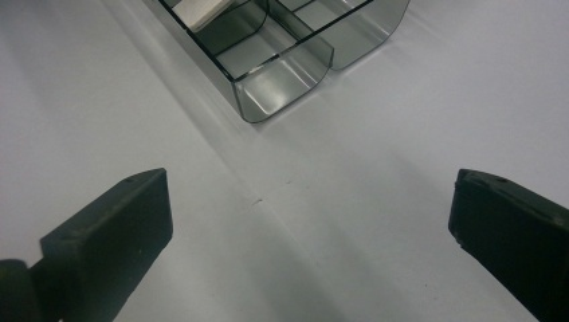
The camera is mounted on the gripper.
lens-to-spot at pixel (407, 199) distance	0.149 m
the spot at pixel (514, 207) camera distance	0.068 m
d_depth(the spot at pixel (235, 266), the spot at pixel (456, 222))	0.051 m
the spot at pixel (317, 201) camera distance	0.150 m
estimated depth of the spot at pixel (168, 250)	0.143 m
